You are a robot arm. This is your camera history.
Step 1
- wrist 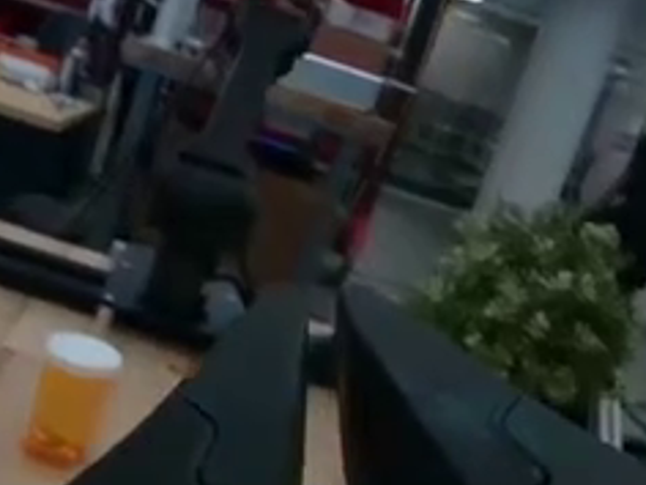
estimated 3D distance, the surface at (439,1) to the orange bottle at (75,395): 4.55 m
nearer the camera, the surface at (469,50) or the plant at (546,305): the plant at (546,305)
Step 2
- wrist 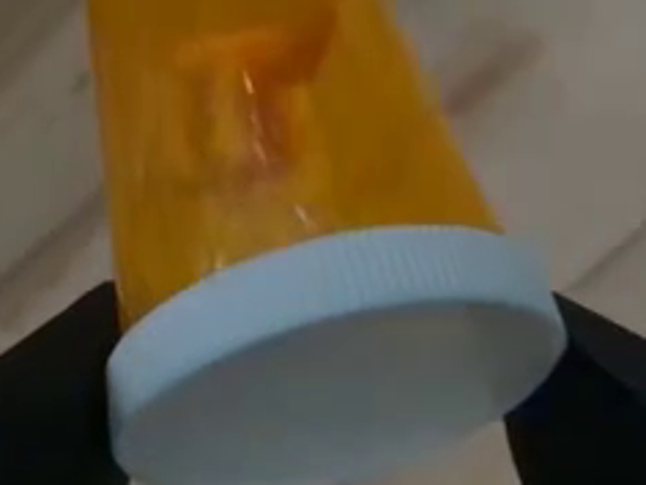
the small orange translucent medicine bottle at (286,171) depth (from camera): 0.08 m
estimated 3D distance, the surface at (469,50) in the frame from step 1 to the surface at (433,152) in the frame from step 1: 0.58 m
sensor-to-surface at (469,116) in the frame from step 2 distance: 0.32 m
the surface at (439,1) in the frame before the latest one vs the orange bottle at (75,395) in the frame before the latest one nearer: the orange bottle at (75,395) in the frame before the latest one
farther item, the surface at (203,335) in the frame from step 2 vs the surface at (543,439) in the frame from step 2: the surface at (543,439) in the frame from step 2
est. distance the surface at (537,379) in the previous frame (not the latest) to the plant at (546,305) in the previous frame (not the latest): 0.05 m
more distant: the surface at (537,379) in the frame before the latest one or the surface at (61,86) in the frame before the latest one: the surface at (61,86) in the frame before the latest one
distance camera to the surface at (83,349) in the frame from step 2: 0.08 m
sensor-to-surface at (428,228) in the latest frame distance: 0.08 m
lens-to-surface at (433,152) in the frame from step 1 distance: 4.92 m
